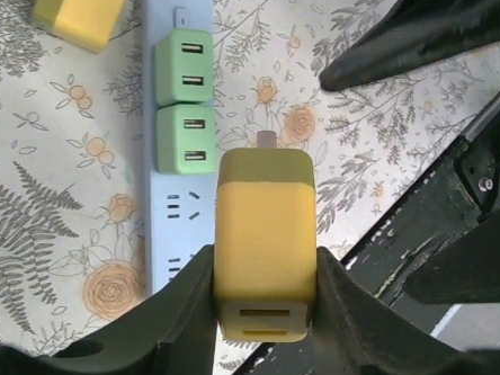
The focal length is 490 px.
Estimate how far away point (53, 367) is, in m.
0.04
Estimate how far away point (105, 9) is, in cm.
29.5
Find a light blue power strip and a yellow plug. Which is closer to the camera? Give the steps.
Light blue power strip: at (178, 206), depth ≈ 32.0 cm
Yellow plug: at (265, 240), depth ≈ 12.0 cm
Depths: 12.0 < 32.0
Answer: yellow plug
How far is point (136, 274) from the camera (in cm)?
33.8
